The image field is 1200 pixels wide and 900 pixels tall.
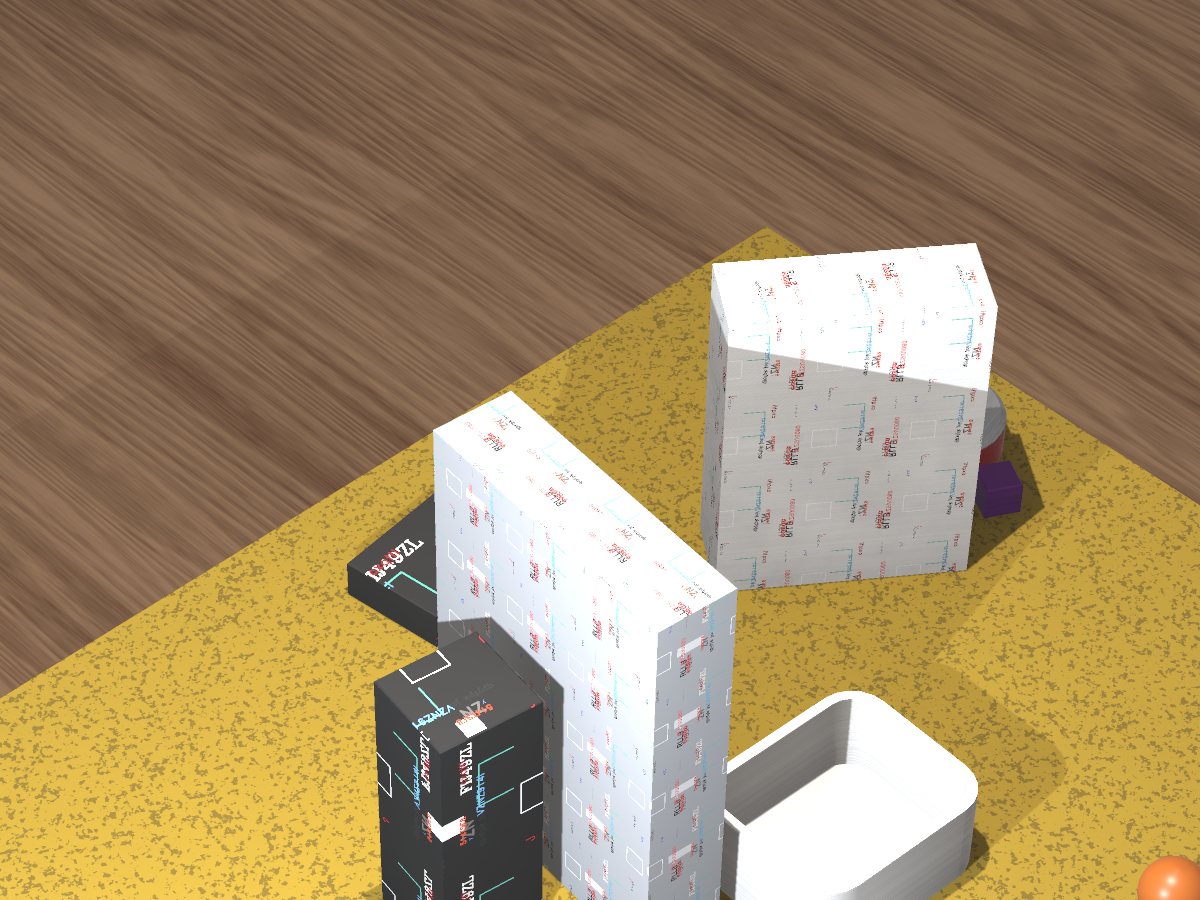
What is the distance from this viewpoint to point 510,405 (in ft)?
6.47

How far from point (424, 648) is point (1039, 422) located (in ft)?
1.51

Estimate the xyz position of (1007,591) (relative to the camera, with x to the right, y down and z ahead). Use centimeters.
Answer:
(26.0, 9.0, 226.1)

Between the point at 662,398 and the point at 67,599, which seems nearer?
the point at 662,398

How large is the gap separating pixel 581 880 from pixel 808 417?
32.3 cm

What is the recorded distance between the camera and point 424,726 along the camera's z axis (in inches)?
75.41

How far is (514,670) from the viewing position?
2.00m

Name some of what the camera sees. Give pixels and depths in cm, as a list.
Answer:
- box [845,414]: 216.6 cm
- bin [846,809]: 211.8 cm

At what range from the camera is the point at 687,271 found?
381.3 centimetres

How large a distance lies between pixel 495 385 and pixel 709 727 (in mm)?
1764

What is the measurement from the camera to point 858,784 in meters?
2.13

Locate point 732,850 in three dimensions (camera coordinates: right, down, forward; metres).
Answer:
(0.076, 0.231, 2.042)

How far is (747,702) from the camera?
2185 millimetres

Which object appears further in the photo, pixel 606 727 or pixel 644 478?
pixel 644 478

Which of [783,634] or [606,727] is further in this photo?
[783,634]

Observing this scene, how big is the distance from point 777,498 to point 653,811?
0.32 m

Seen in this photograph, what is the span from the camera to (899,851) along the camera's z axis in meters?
2.02

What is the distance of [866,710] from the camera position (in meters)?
2.11
